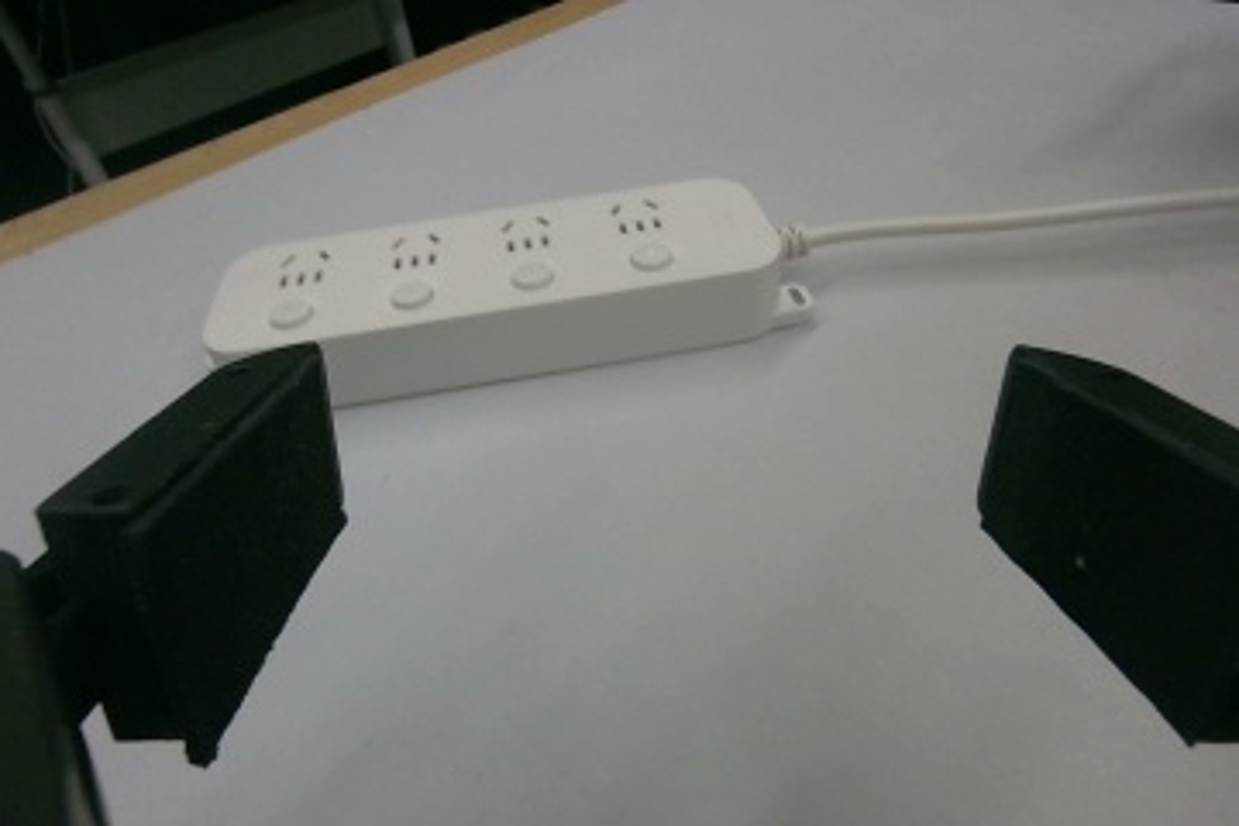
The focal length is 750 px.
The power strip: how long? 19.9 cm.
